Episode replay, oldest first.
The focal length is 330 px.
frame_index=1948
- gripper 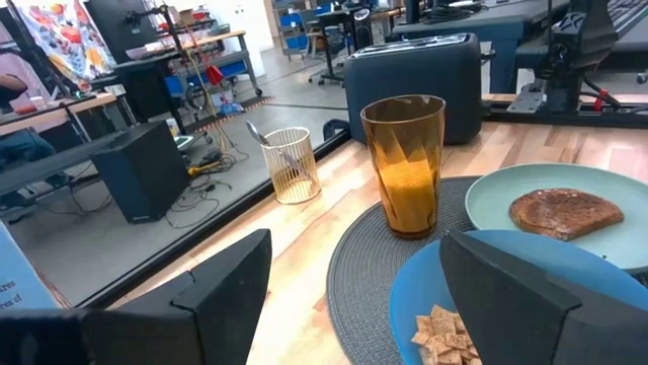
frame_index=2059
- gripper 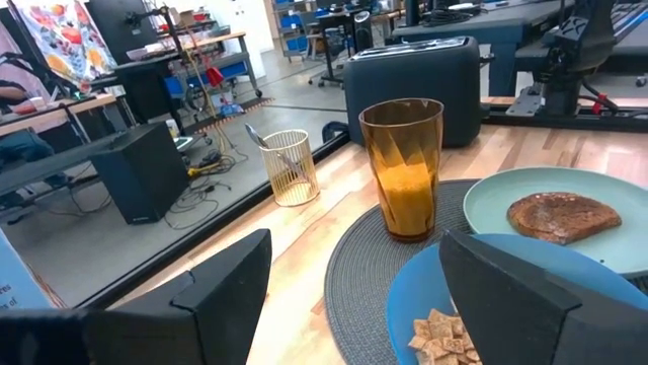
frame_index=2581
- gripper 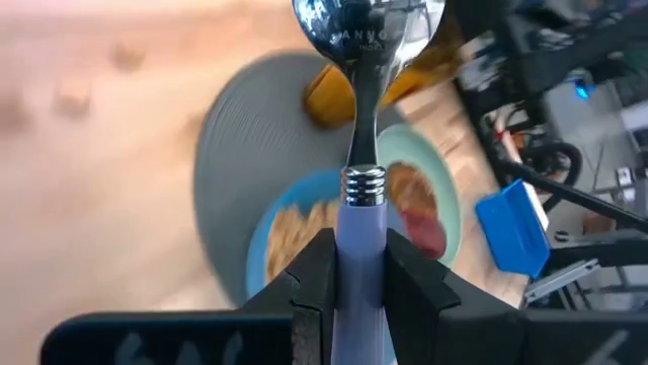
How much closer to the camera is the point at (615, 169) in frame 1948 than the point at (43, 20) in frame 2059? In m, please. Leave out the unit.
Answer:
2.89
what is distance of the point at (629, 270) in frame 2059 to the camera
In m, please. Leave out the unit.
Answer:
0.30
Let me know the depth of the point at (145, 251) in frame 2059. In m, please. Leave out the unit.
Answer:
2.05
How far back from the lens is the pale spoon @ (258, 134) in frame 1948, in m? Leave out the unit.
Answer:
0.50
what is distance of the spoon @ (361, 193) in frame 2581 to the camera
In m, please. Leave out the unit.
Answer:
0.08
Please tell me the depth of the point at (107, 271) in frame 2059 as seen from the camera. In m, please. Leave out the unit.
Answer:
1.93
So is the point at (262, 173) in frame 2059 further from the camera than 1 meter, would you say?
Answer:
yes
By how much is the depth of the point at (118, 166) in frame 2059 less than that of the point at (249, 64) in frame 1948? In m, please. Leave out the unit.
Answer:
3.02
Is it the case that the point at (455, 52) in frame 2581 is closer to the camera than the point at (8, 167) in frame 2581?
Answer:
no
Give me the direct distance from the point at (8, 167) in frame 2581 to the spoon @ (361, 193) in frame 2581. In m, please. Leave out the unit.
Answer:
0.25
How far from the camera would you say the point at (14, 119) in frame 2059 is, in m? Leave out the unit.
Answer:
2.21
